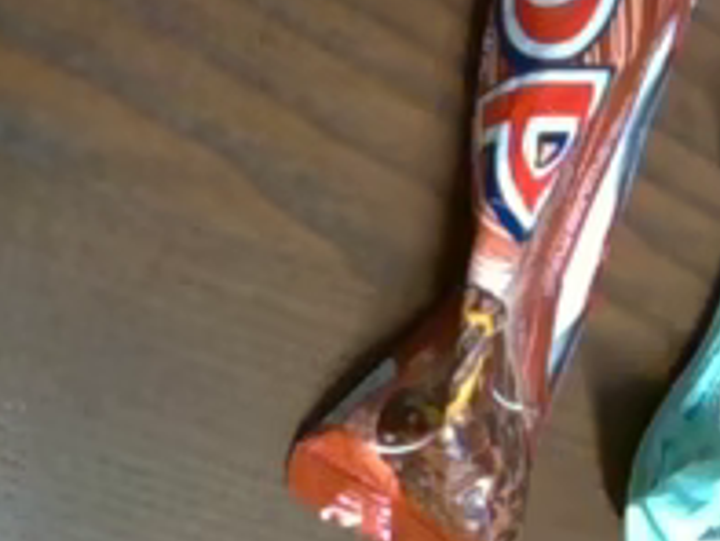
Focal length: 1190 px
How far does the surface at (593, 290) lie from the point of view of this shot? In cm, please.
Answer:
27.7 cm
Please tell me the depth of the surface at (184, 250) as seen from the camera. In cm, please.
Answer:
24.3 cm
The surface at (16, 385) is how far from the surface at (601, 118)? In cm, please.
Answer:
12.5 cm
